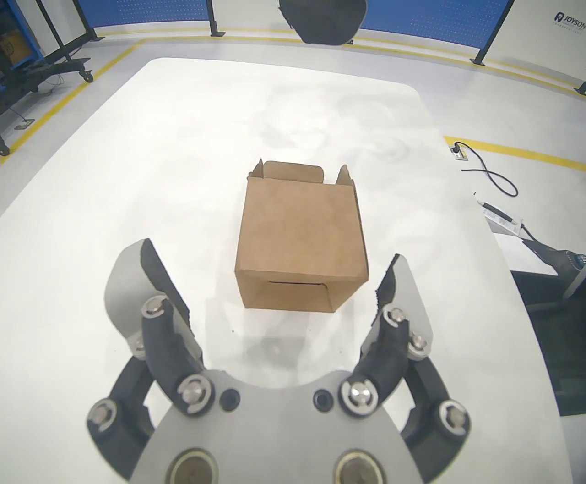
[request] How far do you reckon the carton at (301,243) is from the surface at (435,19)?
[reply] About 3425 mm.
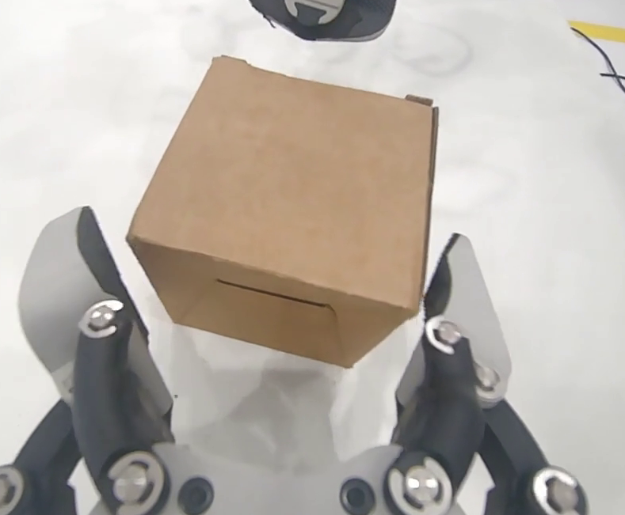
[request] How far do you reckon the surface at (556,315) is from the carton at (289,202)?
[reply] About 163 mm.
